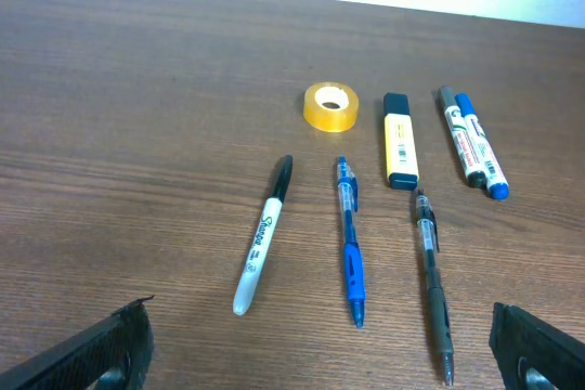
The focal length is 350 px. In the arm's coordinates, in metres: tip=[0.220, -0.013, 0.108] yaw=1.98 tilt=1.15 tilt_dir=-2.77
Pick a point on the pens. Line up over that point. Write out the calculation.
Pens: pixel (350, 234)
Going straight down, the gripper lands: below the image
Offset right in the image ≈ 0.028 m
Offset up in the image ≈ 0.108 m
Image right, in the arm's axes = (cos(yaw), sin(yaw)) = (cos(1.98), sin(1.98)) = (-0.398, 0.917)
Image up, in the arm's axes = (-sin(yaw), cos(yaw)) = (-0.917, -0.398)
Move = offset right · image right + offset up · image up = 0.028 · (-0.398, 0.917) + 0.108 · (-0.917, -0.398) = (-0.110, -0.017) m
Target = tip + move = (0.220, -0.013) + (-0.110, -0.017) = (0.110, -0.030) m
Length of the move = √((-0.110)² + (-0.017)²) = 0.111 m
Lined up before moving (within 0.02 m)? 0.111 ≥ 0.02, so no
